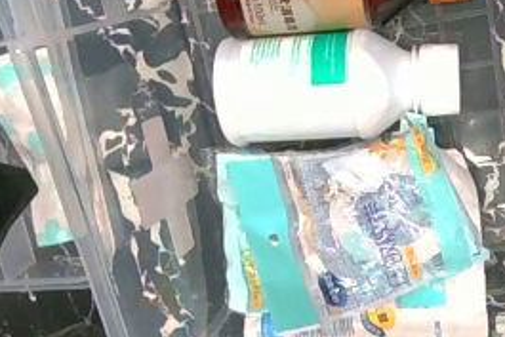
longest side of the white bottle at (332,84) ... 0.099 metres
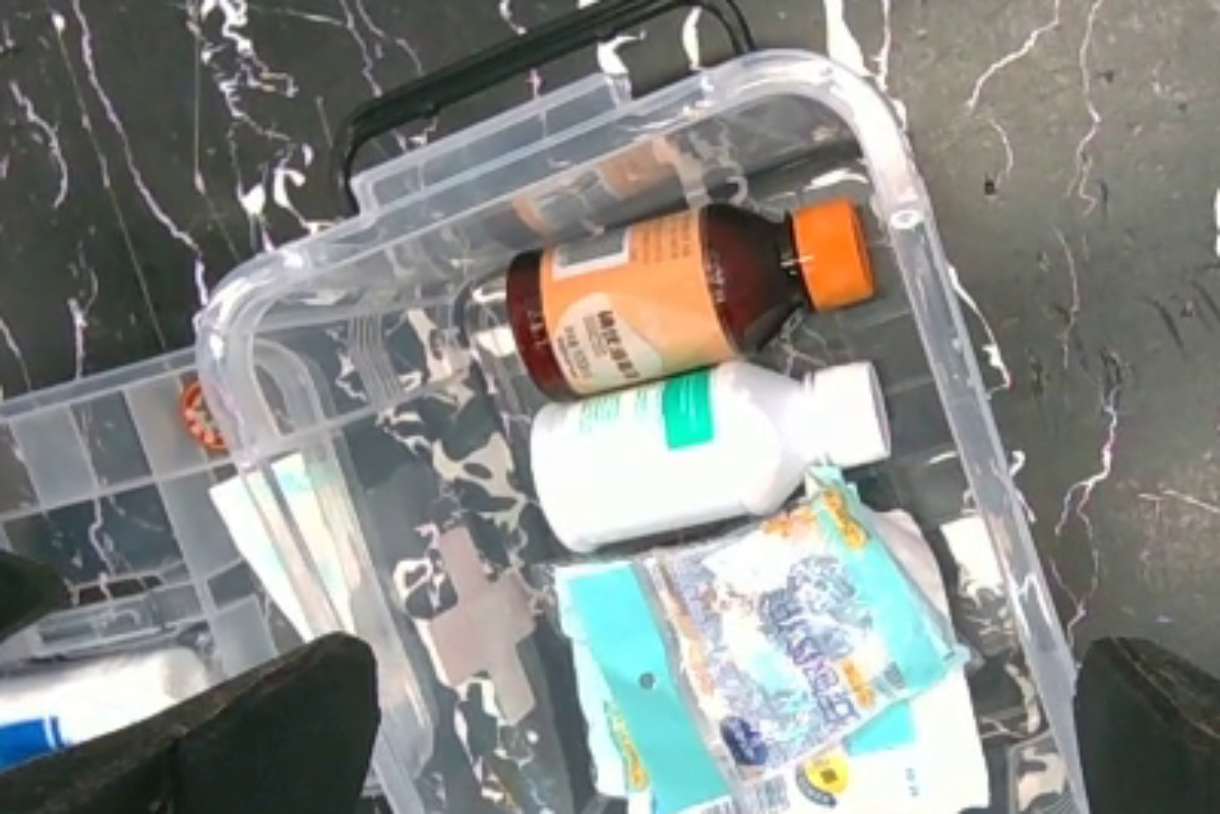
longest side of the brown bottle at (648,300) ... 0.099 metres
